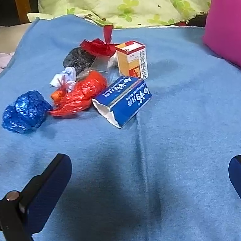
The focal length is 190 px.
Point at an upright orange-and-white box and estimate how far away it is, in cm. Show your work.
Position in the image: (132, 64)
Opposite edges: (117, 61), (146, 58)
Span in the image = √((146 − 117)² + (61 − 58)²) = 29 px
Physical span ≈ 6.2 cm
Distance = focal length × physical span ÷ span in the image = 190 × 6.2 ÷ 29 = 40.6 cm
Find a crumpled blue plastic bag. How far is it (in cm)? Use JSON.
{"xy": [25, 112], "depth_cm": 29.5}
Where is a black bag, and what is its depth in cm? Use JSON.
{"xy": [79, 61], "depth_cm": 43.4}
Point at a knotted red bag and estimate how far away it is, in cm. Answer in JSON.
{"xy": [99, 45], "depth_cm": 46.6}
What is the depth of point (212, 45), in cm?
53.1
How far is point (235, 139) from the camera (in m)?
0.288
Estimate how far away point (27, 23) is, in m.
0.853
